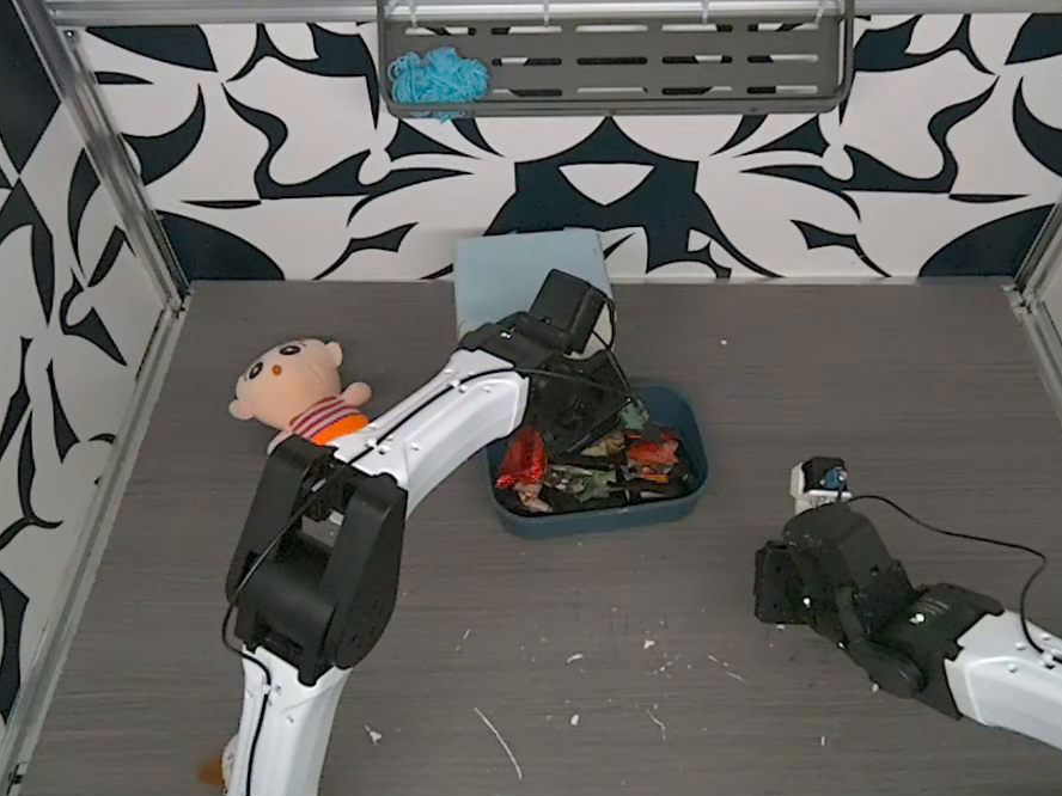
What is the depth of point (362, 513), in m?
0.540
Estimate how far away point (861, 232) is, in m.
1.210
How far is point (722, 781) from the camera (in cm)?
82.7
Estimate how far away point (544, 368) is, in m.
0.715
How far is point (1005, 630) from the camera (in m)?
0.593
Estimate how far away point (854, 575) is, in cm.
65.8
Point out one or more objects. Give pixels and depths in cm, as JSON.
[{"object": "green floral tea bag", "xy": [605, 484], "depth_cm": 96.9}]
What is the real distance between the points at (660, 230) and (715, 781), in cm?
68.3
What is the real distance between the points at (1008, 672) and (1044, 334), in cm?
81.0
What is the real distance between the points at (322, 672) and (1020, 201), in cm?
104.6
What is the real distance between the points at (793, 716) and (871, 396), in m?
0.424
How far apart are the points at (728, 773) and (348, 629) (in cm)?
45.4
